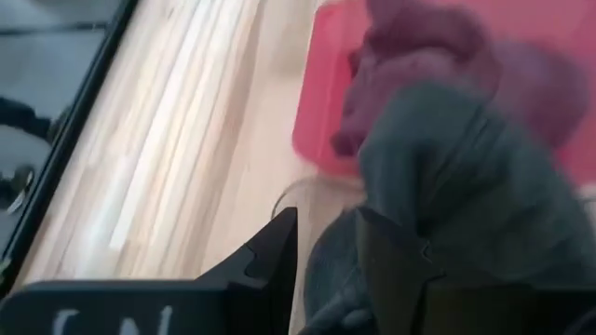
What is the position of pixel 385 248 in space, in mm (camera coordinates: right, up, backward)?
(22, -20, -77)

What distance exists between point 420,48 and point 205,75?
1.021 ft

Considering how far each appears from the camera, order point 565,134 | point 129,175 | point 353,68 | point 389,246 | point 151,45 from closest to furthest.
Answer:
point 389,246, point 565,134, point 353,68, point 129,175, point 151,45

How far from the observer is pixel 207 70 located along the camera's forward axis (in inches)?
17.94

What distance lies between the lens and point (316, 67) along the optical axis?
325 mm

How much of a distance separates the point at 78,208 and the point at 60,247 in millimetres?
55

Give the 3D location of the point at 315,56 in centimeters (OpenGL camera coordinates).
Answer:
(1.6, 12.4, -32.7)

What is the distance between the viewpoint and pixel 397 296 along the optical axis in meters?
0.072

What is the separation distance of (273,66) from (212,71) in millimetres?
98

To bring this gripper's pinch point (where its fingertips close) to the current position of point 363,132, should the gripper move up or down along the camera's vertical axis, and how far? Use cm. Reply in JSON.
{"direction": "up", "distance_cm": 5.0}

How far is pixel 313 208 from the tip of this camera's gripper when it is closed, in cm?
22.7

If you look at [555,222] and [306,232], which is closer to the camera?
[555,222]

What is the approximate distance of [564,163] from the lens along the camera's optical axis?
0.806 ft

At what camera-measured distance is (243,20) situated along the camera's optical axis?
0.473 metres

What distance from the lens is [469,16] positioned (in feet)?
0.895

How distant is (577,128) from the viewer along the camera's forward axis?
0.830 feet

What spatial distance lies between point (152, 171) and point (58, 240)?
6.49 inches

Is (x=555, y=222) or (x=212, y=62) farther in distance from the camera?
(x=212, y=62)

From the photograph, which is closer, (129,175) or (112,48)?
(129,175)

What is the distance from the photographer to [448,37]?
0.269m

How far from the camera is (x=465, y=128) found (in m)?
0.167

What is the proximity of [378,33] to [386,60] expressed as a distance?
0.036 meters

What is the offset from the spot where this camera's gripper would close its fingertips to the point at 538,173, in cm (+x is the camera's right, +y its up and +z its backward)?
(12.3, 1.7, -5.6)

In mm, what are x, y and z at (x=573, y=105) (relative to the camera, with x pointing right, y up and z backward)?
(229, 54, -251)

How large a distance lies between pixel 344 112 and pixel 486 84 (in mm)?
120

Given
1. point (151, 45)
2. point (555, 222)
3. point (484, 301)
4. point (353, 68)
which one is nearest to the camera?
point (484, 301)

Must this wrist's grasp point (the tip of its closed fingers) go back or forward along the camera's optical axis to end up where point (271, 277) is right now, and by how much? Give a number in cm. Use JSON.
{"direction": "back", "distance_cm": 4.7}
